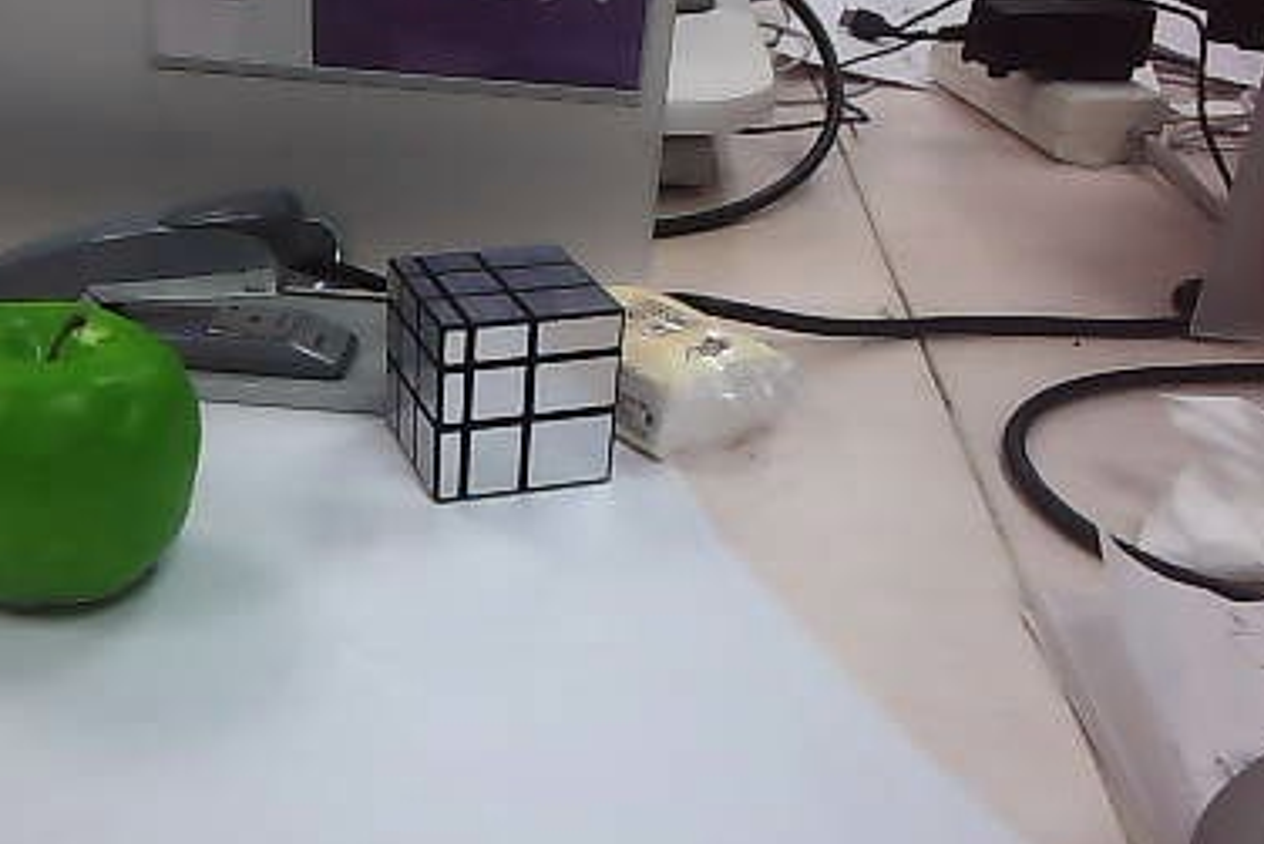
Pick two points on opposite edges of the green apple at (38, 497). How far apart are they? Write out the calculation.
Actual size ≈ 7.8 cm
Edges: (38, 304), (38, 606)
Size in pixels = 606 − 304 = 302 px
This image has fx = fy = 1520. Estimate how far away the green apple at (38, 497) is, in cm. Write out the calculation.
Distance = focal length × actual size ÷ size in pixels = 1520 × 7.8 ÷ 302 = 39.3 cm
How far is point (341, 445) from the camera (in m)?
0.491
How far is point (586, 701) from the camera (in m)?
0.377
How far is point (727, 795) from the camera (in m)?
0.348
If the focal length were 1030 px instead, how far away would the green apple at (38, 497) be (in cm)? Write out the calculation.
Distance = focal length × actual size ÷ size in pixels = 1030 × 7.8 ÷ 302 = 26.6 cm
